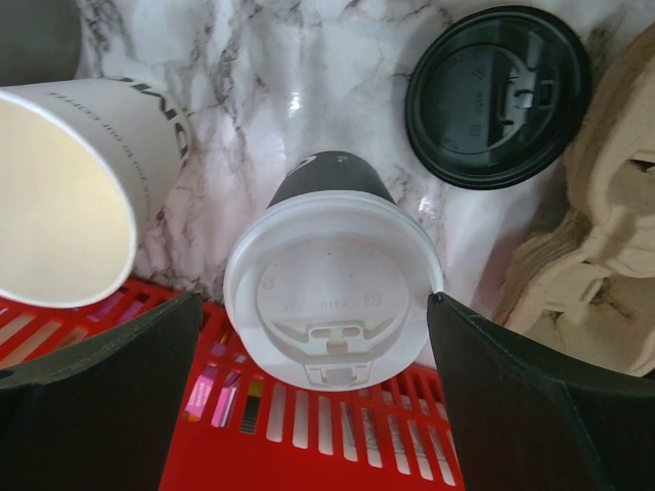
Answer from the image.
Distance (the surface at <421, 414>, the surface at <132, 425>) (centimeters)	21.9
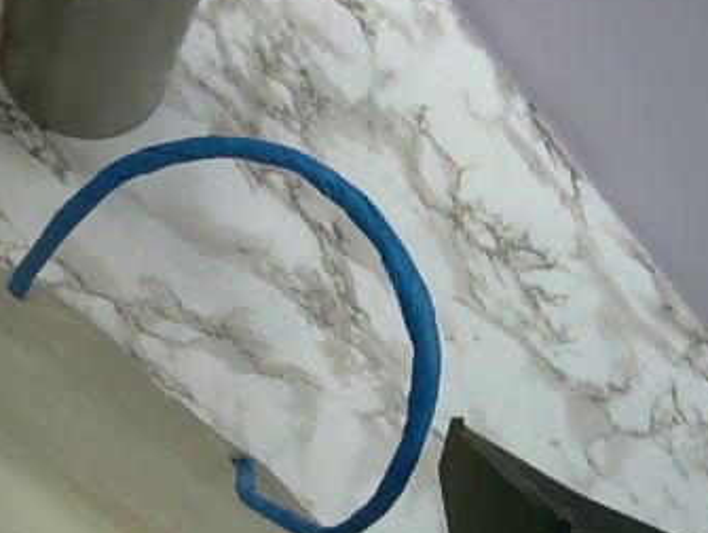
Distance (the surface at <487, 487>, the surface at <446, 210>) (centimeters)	48.8
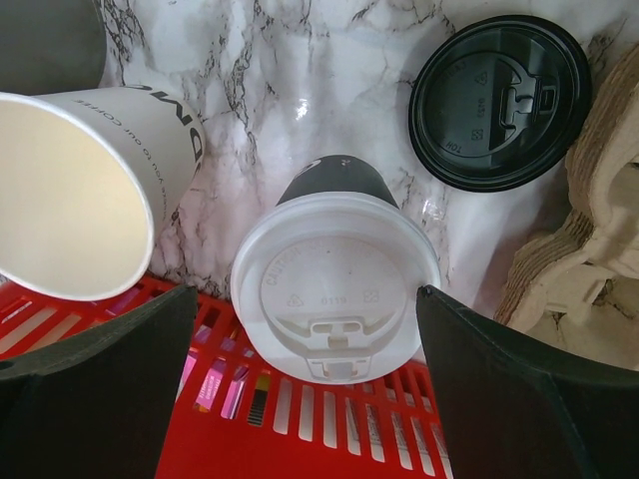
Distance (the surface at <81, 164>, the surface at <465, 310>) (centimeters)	15.7
